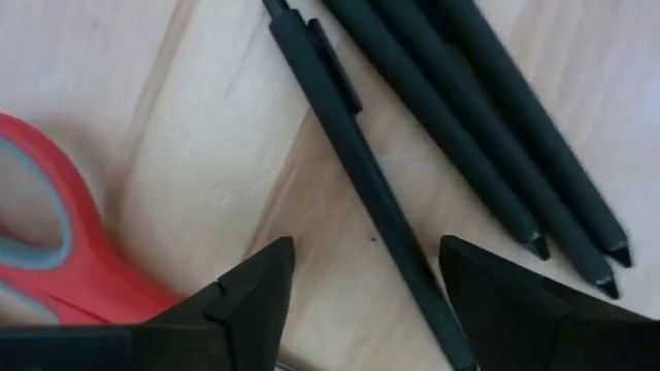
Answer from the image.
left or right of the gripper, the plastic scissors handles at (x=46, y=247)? left
